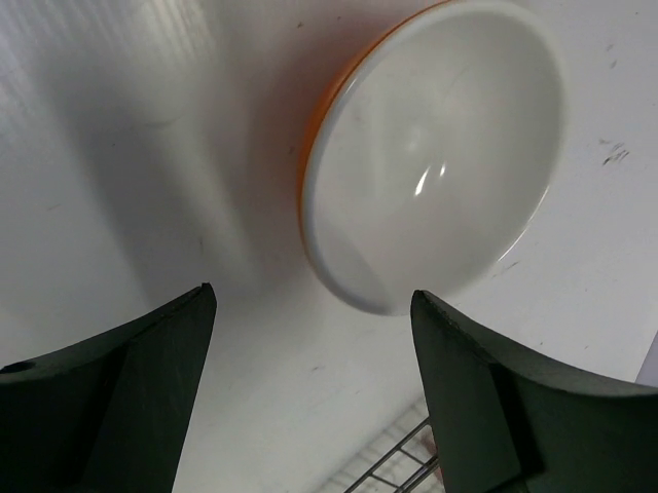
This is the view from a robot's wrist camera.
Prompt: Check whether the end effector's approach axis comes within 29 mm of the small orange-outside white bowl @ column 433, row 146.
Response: Nope.

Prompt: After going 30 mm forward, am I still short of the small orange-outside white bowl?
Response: Yep.

